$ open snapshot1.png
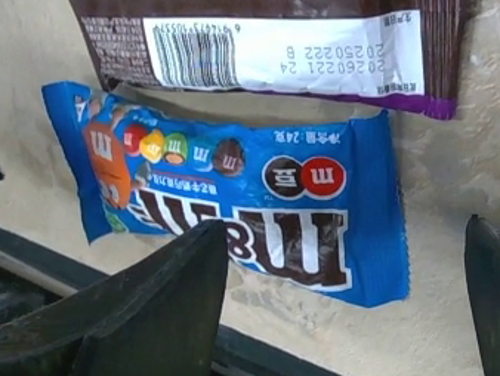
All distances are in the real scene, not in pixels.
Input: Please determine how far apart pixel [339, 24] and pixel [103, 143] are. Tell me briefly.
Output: Somewhere around 10.1 cm.
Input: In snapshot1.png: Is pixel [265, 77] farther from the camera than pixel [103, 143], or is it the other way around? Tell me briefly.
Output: The farther one is pixel [103, 143].
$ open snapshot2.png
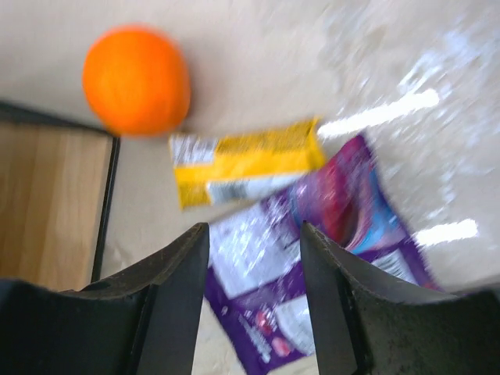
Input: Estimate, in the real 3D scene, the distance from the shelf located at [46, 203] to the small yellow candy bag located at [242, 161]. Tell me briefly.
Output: 20.1 cm or so.
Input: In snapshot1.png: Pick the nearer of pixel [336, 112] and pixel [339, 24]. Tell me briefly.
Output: Looks like pixel [339, 24].
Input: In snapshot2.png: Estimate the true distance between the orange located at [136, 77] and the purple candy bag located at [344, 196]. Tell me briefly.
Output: ~15.3 cm
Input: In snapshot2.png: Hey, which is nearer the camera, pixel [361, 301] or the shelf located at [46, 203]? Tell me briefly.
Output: Pixel [361, 301] is nearer the lens.
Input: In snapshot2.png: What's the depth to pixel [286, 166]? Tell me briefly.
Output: Close to 21.8 cm.
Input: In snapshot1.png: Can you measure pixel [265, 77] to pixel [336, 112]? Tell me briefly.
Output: It's about 2.4 cm.
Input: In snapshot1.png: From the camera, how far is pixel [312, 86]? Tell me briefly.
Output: Approximately 15.9 cm.
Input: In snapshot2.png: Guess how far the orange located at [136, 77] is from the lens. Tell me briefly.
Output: Around 19.4 cm.
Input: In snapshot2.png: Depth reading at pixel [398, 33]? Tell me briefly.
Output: Maybe 21.3 cm.
